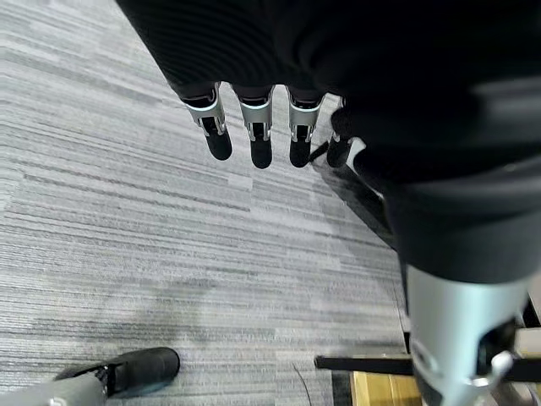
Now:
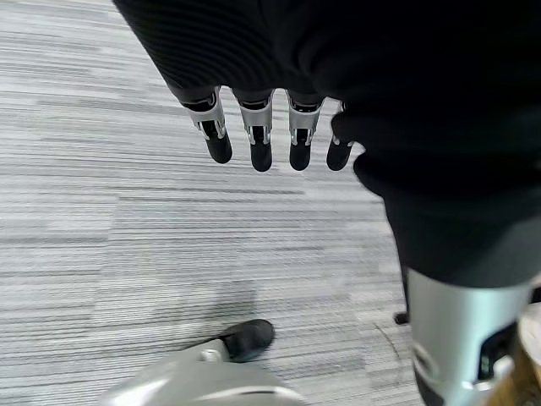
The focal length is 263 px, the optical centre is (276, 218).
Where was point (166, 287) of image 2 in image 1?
[57, 293]
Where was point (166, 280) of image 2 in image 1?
[59, 285]
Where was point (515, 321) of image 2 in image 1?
on the gripper
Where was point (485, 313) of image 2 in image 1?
on the gripper
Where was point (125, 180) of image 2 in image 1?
[37, 156]
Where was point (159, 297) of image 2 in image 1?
[45, 304]
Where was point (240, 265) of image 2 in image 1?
[158, 280]
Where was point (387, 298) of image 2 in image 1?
[312, 338]
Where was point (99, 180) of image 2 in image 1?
[3, 150]
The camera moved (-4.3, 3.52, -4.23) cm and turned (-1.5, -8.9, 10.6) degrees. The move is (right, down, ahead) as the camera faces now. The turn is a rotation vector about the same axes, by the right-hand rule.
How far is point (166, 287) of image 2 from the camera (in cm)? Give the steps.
Same point in image 1: (57, 293)
Lens distortion: small
Without the rotation = (57, 293) rotated by (1.5, 8.9, -10.6) degrees = (134, 310)
Parallax in x = 134 - 166 = -32 px
Pixels from centre = 134 - 276 = -142 px
Depth = (focal length * move right - pixels from centre * move ahead) / parallax = (263 * (-4.3) - (-142) * (-4.23)) / (-32) = (-1130.9 - 600.66) / (-32) = -1731.56 / (-32) = 54.1 cm
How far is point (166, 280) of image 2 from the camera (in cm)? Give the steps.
Same point in image 1: (59, 285)
Lens distortion: small
Without the rotation = (59, 285) rotated by (1.5, 8.9, -10.6) degrees = (134, 302)
Parallax in x = 134 - 166 = -32 px
Pixels from centre = 134 - 276 = -142 px
Depth = (focal length * move right - pixels from centre * move ahead) / parallax = (263 * (-4.3) - (-142) * (-4.23)) / (-32) = (-1130.9 - 600.66) / (-32) = -1731.56 / (-32) = 54.1 cm
